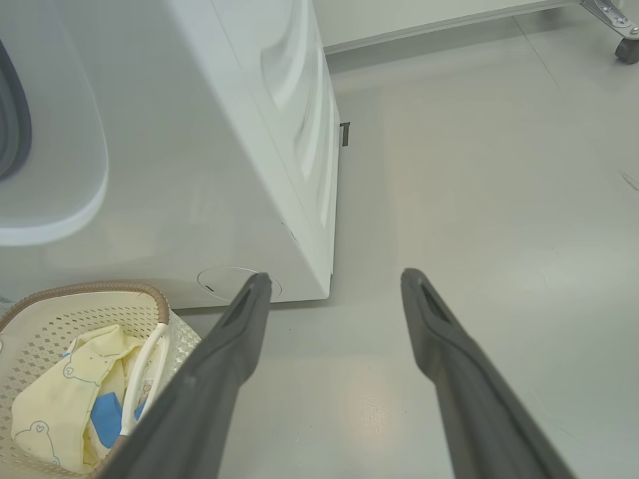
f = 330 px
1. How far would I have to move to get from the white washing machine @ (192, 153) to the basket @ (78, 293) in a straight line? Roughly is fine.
Around 34 cm
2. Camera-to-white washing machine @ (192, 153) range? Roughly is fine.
Around 26 cm
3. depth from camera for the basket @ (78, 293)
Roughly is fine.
Around 46 cm
